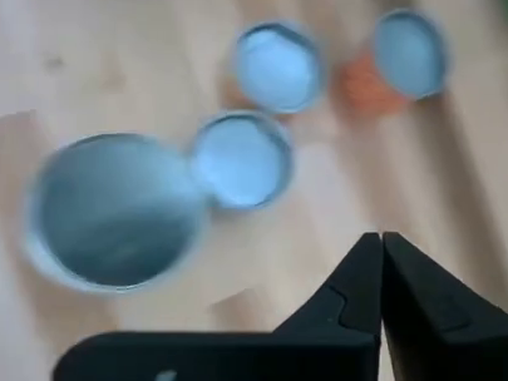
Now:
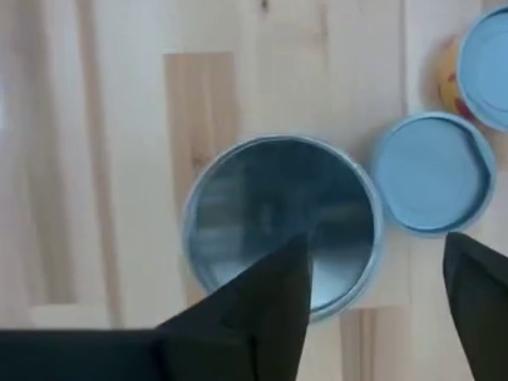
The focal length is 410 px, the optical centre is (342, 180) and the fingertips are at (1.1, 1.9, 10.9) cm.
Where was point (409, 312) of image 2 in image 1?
[269, 286]
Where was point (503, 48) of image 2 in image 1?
[264, 54]
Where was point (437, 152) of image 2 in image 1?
[241, 142]
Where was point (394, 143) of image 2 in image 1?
[206, 144]
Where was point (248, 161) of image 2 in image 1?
[73, 168]
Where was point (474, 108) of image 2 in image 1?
[258, 100]
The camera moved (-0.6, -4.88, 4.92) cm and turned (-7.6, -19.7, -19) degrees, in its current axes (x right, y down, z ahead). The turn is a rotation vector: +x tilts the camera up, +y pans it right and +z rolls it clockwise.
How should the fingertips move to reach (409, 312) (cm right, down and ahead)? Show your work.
In image 1: (269, 286)
Lens distortion: small
With the camera's turn undone = (269, 286) rotated by (7.6, 19.7, 19) degrees = (388, 224)
Shift in y = 224 - 312 = -88 px
Pixels from centre = 224 - 180 = 44 px
Depth = (focal length * move down - pixels from centre * move ahead) / shift = (410 * (-4.88) - 44 * 4.92) / (-88) = (-2000.8 - 216.48) / (-88) = -2217.28 / (-88) = 25.2 cm
Right of the camera = (x - centre x) * depth / focal length = (409 - 342) * 25.2 / 410 = 4.1 cm
Down from the camera = (y - centre y) * depth / focal length = (312 - 180) * 25.2 / 410 = 8.1 cm
Offset = (right, down, depth) - fingertips = (4.1, 8.1, 25.2) - (1.1, 1.9, 10.9) = (3.0, 6.2, 14.3) cm
Would the fingertips close on that exact spot? no
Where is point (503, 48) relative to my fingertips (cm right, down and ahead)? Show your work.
In image 1: (264, 54)
Lens distortion: small
With the camera's turn undone = (264, 54) rotated by (7.6, 19.7, 19) degrees = (462, -6)
Shift in y = -6 - 48 = -54 px
Pixels from centre = -6 - 180 = -186 px
Depth = (focal length * move down - pixels from centre * move ahead) / shift = (410 * (-4.88) - (-186) * 4.92) / (-54) = (-2000.8 - (-915.12)) / (-54) = -1085.68 / (-54) = 20.1 cm
Right of the camera = (x - centre x) * depth / focal length = (503 - 342) * 20.1 / 410 = 7.9 cm
Down from the camera = (y - centre y) * depth / focal length = (48 - 180) * 20.1 / 410 = -6.5 cm
Offset = (right, down, depth) - fingertips = (7.9, -6.5, 20.1) - (1.1, 1.9, 10.9) = (6.8, -8.4, 9.2) cm
Would the fingertips close on that exact spot? no
